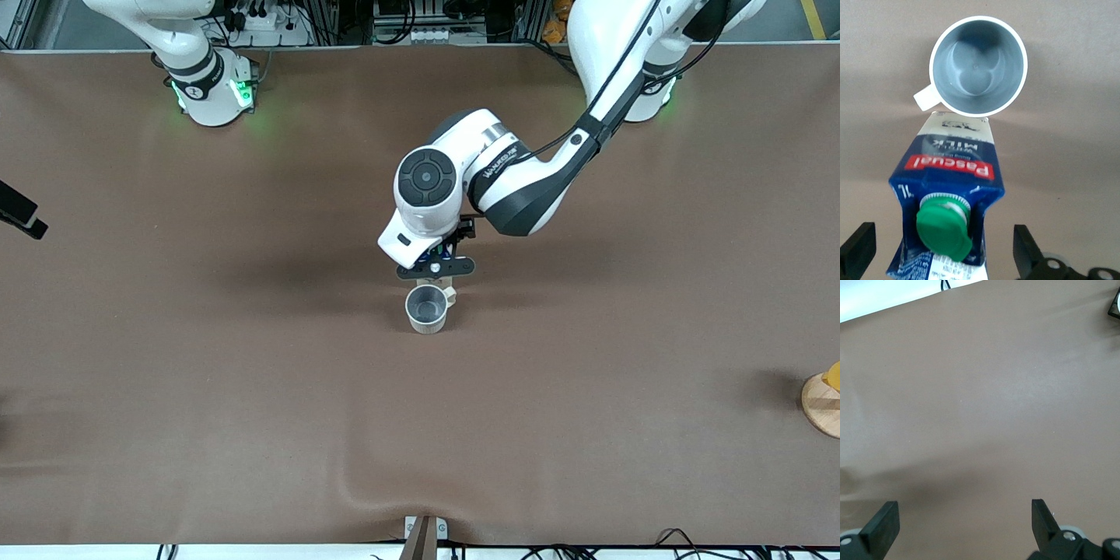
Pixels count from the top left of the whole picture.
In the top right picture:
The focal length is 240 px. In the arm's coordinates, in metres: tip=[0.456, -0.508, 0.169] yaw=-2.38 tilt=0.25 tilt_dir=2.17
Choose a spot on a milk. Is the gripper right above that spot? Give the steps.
Milk: pixel (949, 182)
Where the gripper would land: (944, 237)
Gap right in the image ≈ 0.005 m
Gap up in the image ≈ 0.049 m
Image right, in the arm's axes = (cos(yaw), sin(yaw)) = (cos(-2.38), sin(-2.38)) = (-0.724, -0.690)
Image up, in the arm's axes = (-sin(yaw), cos(yaw)) = (0.690, -0.724)
Move = gap right * image right + gap up * image up = 0.005 * (-0.724, -0.690) + 0.049 * (0.690, -0.724) = (0.030, -0.039) m
Target = tip + move = (0.456, -0.508) + (0.030, -0.039) = (0.486, -0.547) m
Distance to move = sqrt(0.030^2 + (-0.039)^2) = 0.049 m
Lined up (within 0.02 m)? 0.049 >= 0.02, so no
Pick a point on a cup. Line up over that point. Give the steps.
Cup: pixel (977, 66)
Where the gripper would land: (944, 237)
Gap right in the image ≈ 0.027 m
Gap up in the image ≈ 0.112 m
Image right, in the arm's axes = (cos(yaw), sin(yaw)) = (cos(-2.38), sin(-2.38)) = (-0.724, -0.690)
Image up, in the arm's axes = (-sin(yaw), cos(yaw)) = (0.690, -0.724)
Move = gap right * image right + gap up * image up = 0.027 * (-0.724, -0.690) + 0.112 * (0.690, -0.724) = (0.058, -0.100) m
Target = tip + move = (0.456, -0.508) + (0.058, -0.100) = (0.514, -0.608) m
Distance to move = sqrt(0.058^2 + (-0.100)^2) = 0.116 m
Already lined up (within 0.02 m)? 0.116 >= 0.02, so no
